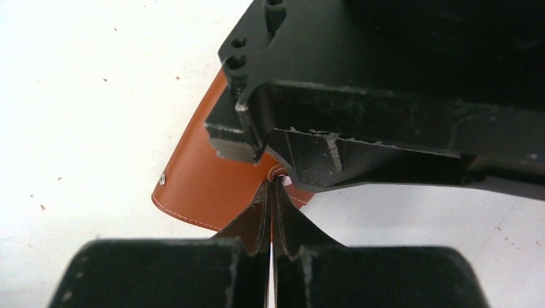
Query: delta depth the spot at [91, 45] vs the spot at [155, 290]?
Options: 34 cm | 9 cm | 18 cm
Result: 9 cm
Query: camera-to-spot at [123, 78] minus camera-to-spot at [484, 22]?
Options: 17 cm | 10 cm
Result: 10 cm
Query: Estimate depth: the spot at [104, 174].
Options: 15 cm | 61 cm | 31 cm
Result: 15 cm
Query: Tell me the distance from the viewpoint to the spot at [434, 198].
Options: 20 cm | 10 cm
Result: 20 cm
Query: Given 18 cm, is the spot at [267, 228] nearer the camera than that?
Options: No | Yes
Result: Yes
